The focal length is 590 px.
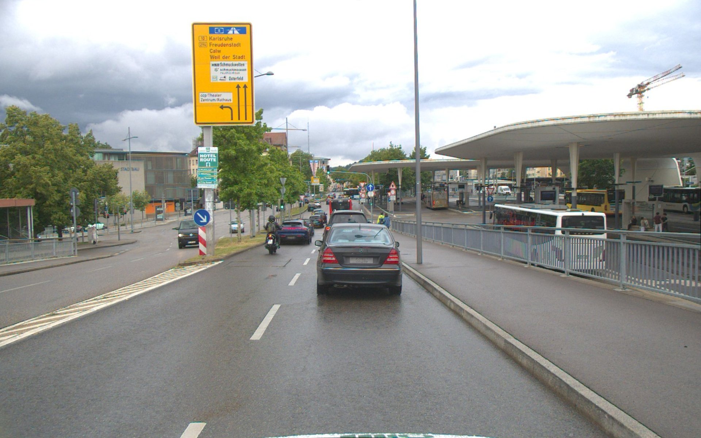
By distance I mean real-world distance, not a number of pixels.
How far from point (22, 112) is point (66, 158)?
16.1ft

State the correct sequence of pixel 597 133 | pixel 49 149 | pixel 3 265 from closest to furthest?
pixel 3 265 < pixel 597 133 < pixel 49 149

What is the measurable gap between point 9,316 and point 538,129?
29.2 metres

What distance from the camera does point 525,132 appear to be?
114 feet

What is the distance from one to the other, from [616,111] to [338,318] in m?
26.2

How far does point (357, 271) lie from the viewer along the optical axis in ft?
35.2

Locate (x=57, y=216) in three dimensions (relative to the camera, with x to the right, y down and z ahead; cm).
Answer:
(-2476, 9, 4886)

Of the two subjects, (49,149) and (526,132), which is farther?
(49,149)

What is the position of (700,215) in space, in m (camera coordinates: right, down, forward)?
(37.40, 0.00, 64.11)

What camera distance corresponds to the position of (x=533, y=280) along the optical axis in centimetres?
1197

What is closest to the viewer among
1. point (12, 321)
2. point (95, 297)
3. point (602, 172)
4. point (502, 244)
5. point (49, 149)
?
point (12, 321)

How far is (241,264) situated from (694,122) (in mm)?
24410

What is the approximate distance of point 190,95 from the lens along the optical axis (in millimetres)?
22213

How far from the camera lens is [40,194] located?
168 feet

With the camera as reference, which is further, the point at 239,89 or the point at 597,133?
the point at 597,133

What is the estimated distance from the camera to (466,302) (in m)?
9.65

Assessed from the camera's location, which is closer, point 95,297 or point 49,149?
point 95,297

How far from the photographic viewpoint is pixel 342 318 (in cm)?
901

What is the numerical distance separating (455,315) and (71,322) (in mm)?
5776

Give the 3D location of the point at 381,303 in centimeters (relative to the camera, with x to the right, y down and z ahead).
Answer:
(46, 152, 1064)

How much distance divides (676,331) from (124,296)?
940 centimetres

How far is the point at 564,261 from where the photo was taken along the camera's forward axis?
1308cm

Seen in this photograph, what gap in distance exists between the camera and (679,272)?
8637 mm
